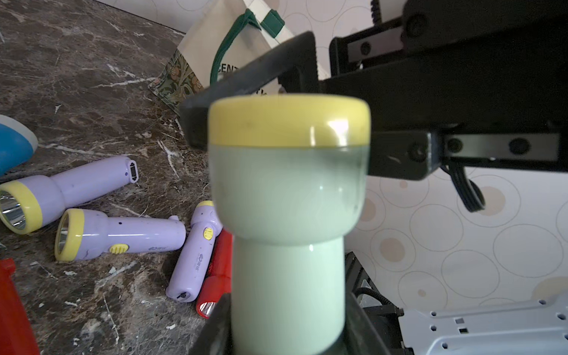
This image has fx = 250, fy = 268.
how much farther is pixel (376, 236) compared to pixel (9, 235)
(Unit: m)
Roughly 0.413 metres.
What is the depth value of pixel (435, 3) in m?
Roughly 0.083 metres.
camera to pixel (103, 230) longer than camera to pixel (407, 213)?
No.
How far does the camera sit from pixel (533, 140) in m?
Roughly 0.085 metres.
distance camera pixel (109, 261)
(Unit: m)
Roughly 0.275 metres.
